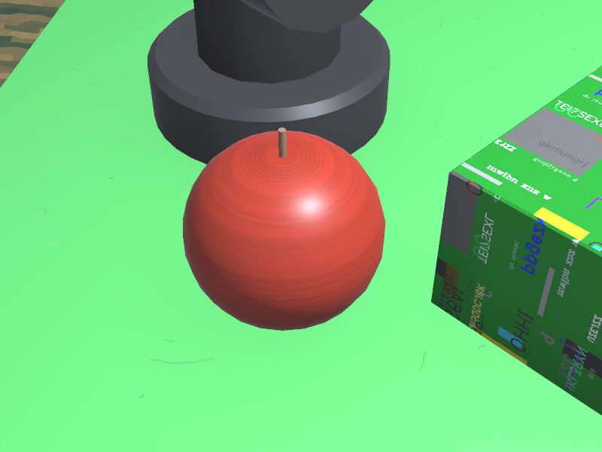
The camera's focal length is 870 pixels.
Between the spot at (509, 451) and the spot at (272, 67), the one closer to the camera is the spot at (509, 451).
The estimated distance from the spot at (305, 46) to the spot at (78, 383) is seventeen centimetres.
The distance from the spot at (591, 236) to the spot at (259, 56) is seventeen centimetres.
Weighing the spot at (78, 383) against the spot at (396, 221) for camera distance, the nearer is the spot at (78, 383).
